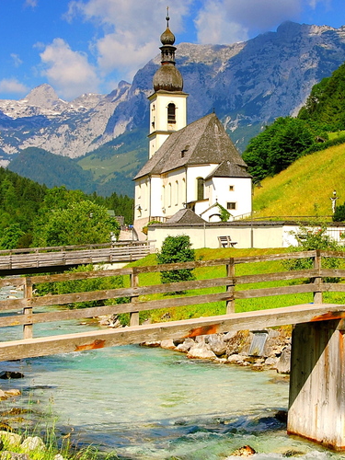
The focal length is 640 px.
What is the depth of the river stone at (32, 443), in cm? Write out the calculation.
Opposite edges: (20, 446), (45, 444)
True size ≈ 40.4 cm
Size in the image = √((45 - 20)² + (446 - 444)²) = 25 px
Depth = focal length · true size / size in the image = 640 · 40.4 / 25 = 1034.2 cm
